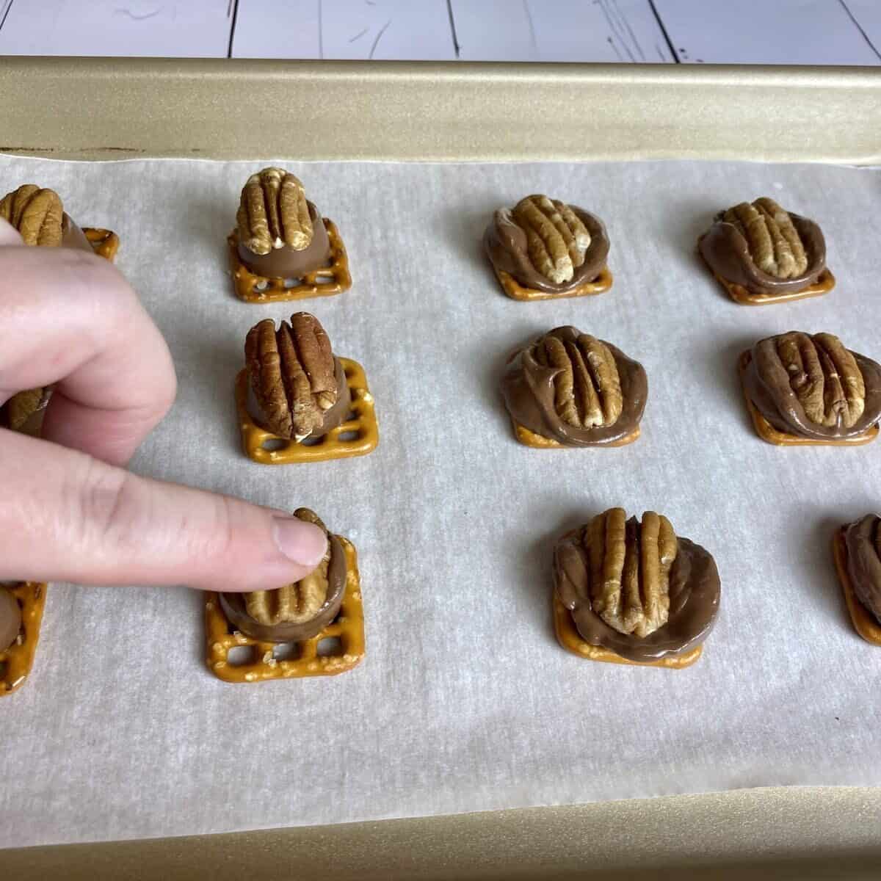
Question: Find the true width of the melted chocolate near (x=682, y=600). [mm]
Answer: 31

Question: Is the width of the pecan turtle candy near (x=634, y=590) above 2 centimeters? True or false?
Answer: True.

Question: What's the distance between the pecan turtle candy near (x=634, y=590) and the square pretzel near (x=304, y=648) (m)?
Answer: 0.063

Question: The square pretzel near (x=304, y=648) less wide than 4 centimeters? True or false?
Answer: True.

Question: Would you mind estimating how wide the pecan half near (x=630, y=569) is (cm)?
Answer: 1.6

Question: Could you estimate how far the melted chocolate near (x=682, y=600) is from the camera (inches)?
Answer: 10.5

